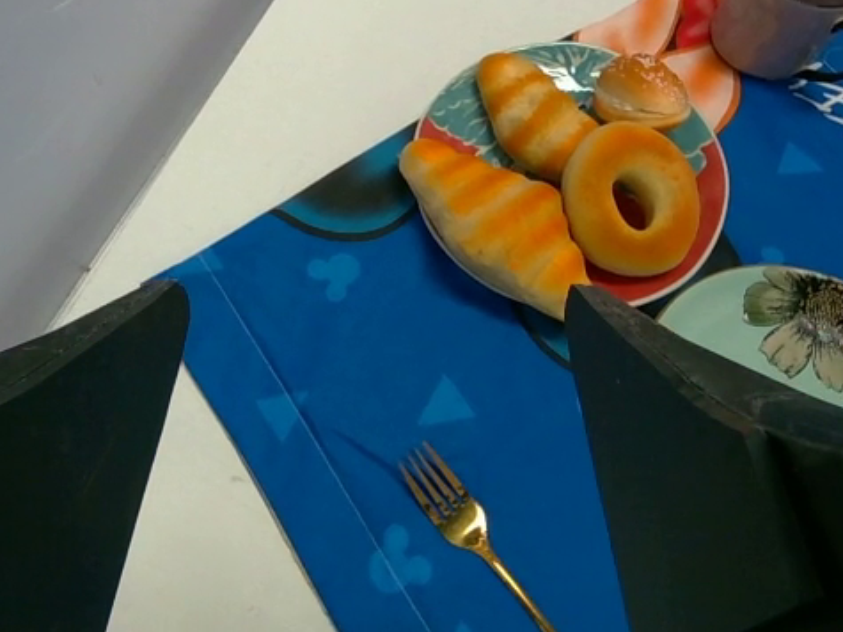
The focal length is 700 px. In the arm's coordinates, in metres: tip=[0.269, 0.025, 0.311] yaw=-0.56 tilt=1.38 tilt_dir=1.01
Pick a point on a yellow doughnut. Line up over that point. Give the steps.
Yellow doughnut: at (630, 199)
Going straight down, the gripper lands at: (374, 488)
Offset right in the picture: about 0.156 m
Offset up in the picture: about 0.165 m
Picture right, in the arm's axes = (cos(yaw), sin(yaw)) = (cos(-0.56), sin(-0.56)) = (0.847, -0.531)
Picture up, in the arm's axes = (-sin(yaw), cos(yaw)) = (0.531, 0.847)
Move = offset right * picture right + offset up * picture up = 0.156 * (0.847, -0.531) + 0.165 * (0.531, 0.847) = (0.220, 0.057) m
Goal = tip + move = (0.269, 0.025) + (0.220, 0.057) = (0.489, 0.082) m
Distance to move = sqrt(0.220^2 + 0.057^2) = 0.227 m
Lined up to begin with (within 0.02 m)? 0.227 >= 0.02, so no
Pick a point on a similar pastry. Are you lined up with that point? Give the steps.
Similar pastry: at (533, 110)
Going straight down, the gripper lands at: (374, 488)
Offset right in the picture: about 0.101 m
Offset up in the picture: about 0.234 m
Picture right, in the arm's axes = (cos(yaw), sin(yaw)) = (cos(-0.56), sin(-0.56)) = (0.847, -0.531)
Picture up, in the arm's axes = (-sin(yaw), cos(yaw)) = (0.531, 0.847)
Move = offset right * picture right + offset up * picture up = 0.101 * (0.847, -0.531) + 0.234 * (0.531, 0.847) = (0.210, 0.145) m
Goal = tip + move = (0.269, 0.025) + (0.210, 0.145) = (0.479, 0.170) m
Distance to move = sqrt(0.210^2 + 0.145^2) = 0.255 m
Lined up (within 0.02 m)? 0.255 >= 0.02, so no
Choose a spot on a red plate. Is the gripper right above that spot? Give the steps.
Red plate: at (712, 192)
Going straight down, the gripper lands at: (374, 488)
Offset right in the picture: about 0.223 m
Offset up in the picture: about 0.186 m
Picture right, in the arm's axes = (cos(yaw), sin(yaw)) = (cos(-0.56), sin(-0.56)) = (0.847, -0.531)
Picture up, in the arm's axes = (-sin(yaw), cos(yaw)) = (0.531, 0.847)
Move = offset right * picture right + offset up * picture up = 0.223 * (0.847, -0.531) + 0.186 * (0.531, 0.847) = (0.288, 0.039) m
Goal = tip + move = (0.269, 0.025) + (0.288, 0.039) = (0.557, 0.064) m
Distance to move = sqrt(0.288^2 + 0.039^2) = 0.291 m
Lined up (within 0.02 m)? 0.291 >= 0.02, so no
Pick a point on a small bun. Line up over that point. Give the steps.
Small bun: at (641, 87)
Going straight down, the gripper lands at: (374, 488)
Offset right in the picture: about 0.167 m
Offset up in the picture: about 0.236 m
Picture right, in the arm's axes = (cos(yaw), sin(yaw)) = (cos(-0.56), sin(-0.56)) = (0.847, -0.531)
Picture up, in the arm's axes = (-sin(yaw), cos(yaw)) = (0.531, 0.847)
Move = offset right * picture right + offset up * picture up = 0.167 * (0.847, -0.531) + 0.236 * (0.531, 0.847) = (0.267, 0.111) m
Goal = tip + move = (0.269, 0.025) + (0.267, 0.111) = (0.536, 0.136) m
Distance to move = sqrt(0.267^2 + 0.111^2) = 0.289 m
Lined up to begin with (within 0.02 m)? 0.289 >= 0.02, so no
